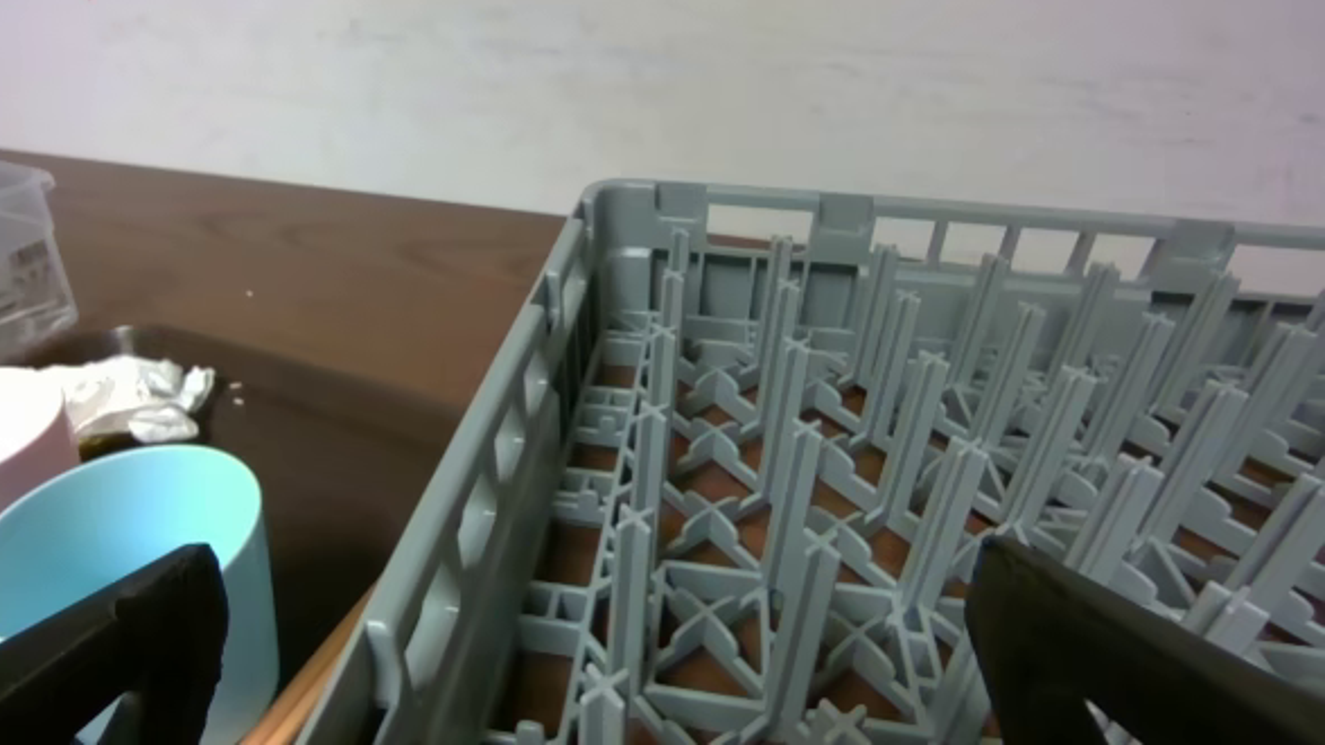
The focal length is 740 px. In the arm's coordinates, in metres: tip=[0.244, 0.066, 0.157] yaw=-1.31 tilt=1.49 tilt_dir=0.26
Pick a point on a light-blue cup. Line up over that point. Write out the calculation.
Light-blue cup: pixel (109, 542)
Spot straight below the gripper: below the picture
Error right in the picture: about -0.162 m
Error up in the picture: about 0.109 m
Picture right, in the arm's axes = (cos(yaw), sin(yaw)) = (cos(-1.31), sin(-1.31)) = (0.258, -0.966)
Picture up, in the arm's axes = (-sin(yaw), cos(yaw)) = (0.966, 0.258)
Move = error right * picture right + error up * picture up = -0.162 * (0.258, -0.966) + 0.109 * (0.966, 0.258) = (0.063, 0.185) m
New position = tip + move = (0.244, 0.066) + (0.063, 0.185) = (0.307, 0.251) m
Length of the move = sqrt(0.063^2 + 0.185^2) = 0.195 m
Lined up before moving (within 0.02 m)? 0.195 >= 0.02, so no
